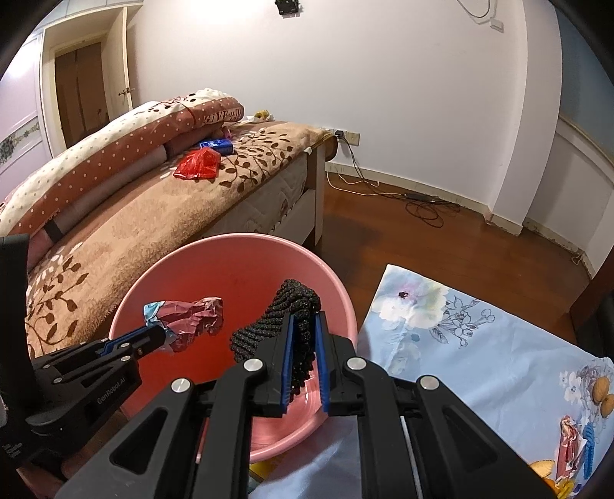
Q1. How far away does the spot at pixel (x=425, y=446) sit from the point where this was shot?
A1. 1.8 in.

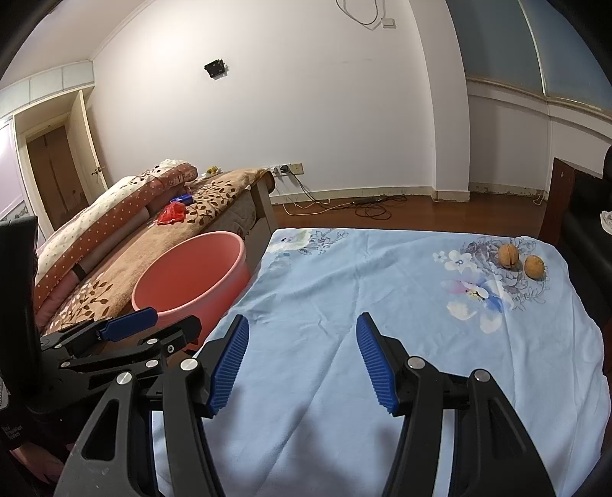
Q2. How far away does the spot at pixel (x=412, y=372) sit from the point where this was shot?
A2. 2.8 in.

